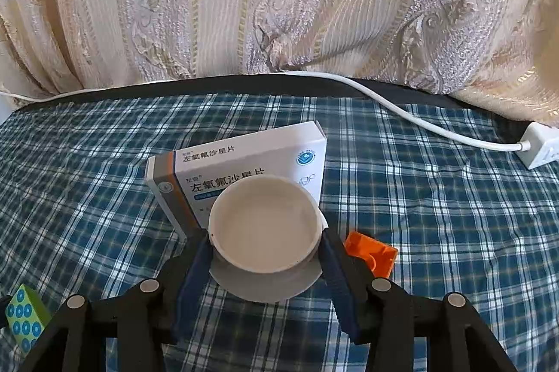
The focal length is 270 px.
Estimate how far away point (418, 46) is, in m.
0.207
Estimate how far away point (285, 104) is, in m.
0.277
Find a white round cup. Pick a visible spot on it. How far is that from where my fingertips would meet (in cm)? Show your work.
Where the fingertips would meet: pixel (270, 238), depth ≈ 12.9 cm
White round cup: pixel (264, 222), depth ≈ 11.8 cm
Forward = object depth − fingertip depth = 11.8 − 12.9 = -1.1 cm
Right of the fingertips ≈ -0.2 cm
Down from the fingertips ≈ -1.0 cm
Total distance = √(forward² + right² + down²) = √((-1.1)² + (-0.2)² + (-1.0)²) = 1.5 cm
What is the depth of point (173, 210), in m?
0.149
